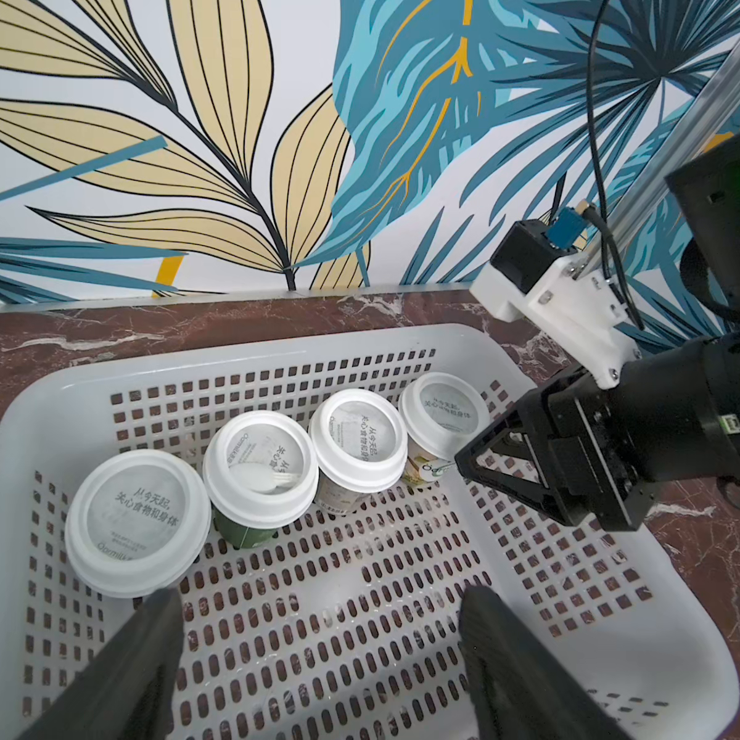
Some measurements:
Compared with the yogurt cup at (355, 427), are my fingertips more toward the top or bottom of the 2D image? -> Bottom
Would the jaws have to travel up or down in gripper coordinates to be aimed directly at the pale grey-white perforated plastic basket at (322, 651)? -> Down
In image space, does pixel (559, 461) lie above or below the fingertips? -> Above
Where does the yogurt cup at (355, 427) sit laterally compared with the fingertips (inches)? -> Right 1.0 in
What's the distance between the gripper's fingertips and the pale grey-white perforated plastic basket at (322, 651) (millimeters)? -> 213 mm
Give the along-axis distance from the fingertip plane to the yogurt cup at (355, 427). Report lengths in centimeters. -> 18.6 cm
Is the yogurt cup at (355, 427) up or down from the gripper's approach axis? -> Down
